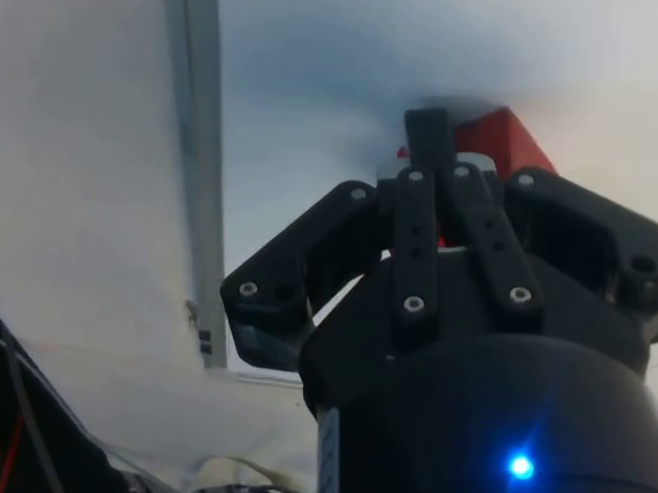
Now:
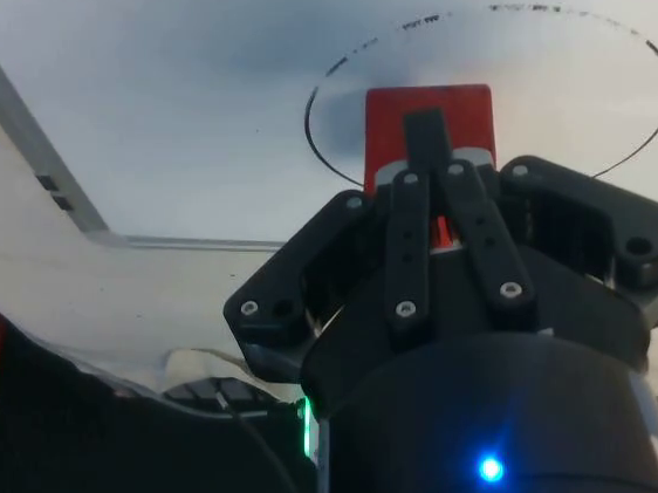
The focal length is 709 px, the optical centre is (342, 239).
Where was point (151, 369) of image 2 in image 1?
[181, 471]
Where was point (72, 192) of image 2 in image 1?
[217, 340]
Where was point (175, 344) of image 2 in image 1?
[215, 452]
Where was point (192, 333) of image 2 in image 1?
[236, 444]
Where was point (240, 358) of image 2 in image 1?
[269, 470]
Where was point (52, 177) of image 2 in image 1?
[210, 329]
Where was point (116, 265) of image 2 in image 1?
[206, 387]
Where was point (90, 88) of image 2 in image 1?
hidden
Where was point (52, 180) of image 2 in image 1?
[208, 332]
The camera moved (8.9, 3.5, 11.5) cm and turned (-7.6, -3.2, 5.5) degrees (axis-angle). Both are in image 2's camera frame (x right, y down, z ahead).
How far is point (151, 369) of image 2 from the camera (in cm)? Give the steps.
Match in image 1: (181, 471)
Lens distortion: small
With the camera's turn undone = (181, 471) rotated by (7.6, 3.2, -5.5) degrees = (244, 381)
Parallax in x = 244 - 151 = 93 px
Pixels from centre = 244 - 342 = -98 px
Depth = (focal length * move right - pixels from centre * move ahead) / parallax = (709 * 8.9 - (-98) * 11.5) / 93 = (6310.1 - (-1127)) / 93 = 7437.1 / 93 = 80.0 cm
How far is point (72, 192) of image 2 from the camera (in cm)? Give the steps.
Match in image 1: (217, 340)
Lens distortion: small
With the camera's turn undone = (217, 340) rotated by (7.6, 3.2, -5.5) degrees = (264, 254)
Parallax in x = 264 - 72 = 192 px
Pixels from centre = 264 - 342 = -78 px
Depth = (focal length * move right - pixels from centre * move ahead) / parallax = (709 * 8.9 - (-78) * 11.5) / 192 = (6310.1 - (-897)) / 192 = 7207.1 / 192 = 37.5 cm
